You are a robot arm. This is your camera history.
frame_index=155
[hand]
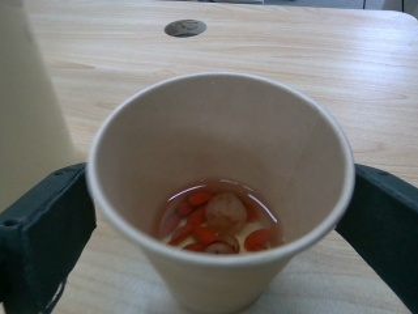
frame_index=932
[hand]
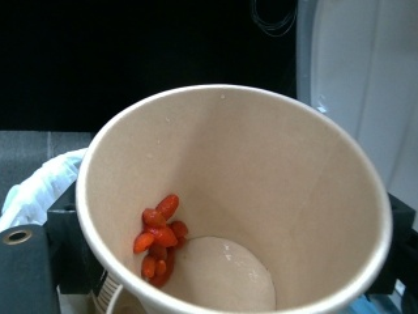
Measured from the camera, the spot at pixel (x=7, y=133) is 135 cm away.
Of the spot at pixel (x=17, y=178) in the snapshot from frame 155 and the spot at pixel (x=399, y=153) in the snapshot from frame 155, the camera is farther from the spot at pixel (x=399, y=153) in the snapshot from frame 155.
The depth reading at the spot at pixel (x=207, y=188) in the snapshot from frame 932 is 13 cm.
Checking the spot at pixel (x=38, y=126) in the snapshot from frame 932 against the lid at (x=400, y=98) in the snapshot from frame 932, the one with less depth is the lid at (x=400, y=98) in the snapshot from frame 932.
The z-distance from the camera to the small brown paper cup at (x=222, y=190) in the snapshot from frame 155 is 14 cm.
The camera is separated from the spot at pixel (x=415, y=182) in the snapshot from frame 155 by 18 cm.
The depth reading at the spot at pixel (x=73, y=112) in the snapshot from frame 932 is 128 cm.
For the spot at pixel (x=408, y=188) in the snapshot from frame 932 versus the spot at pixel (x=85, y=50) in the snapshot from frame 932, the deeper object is the spot at pixel (x=85, y=50) in the snapshot from frame 932.
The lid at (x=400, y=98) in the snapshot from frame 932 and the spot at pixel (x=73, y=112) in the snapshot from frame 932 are 136 cm apart.
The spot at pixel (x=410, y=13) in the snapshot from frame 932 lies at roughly 12 cm from the camera.
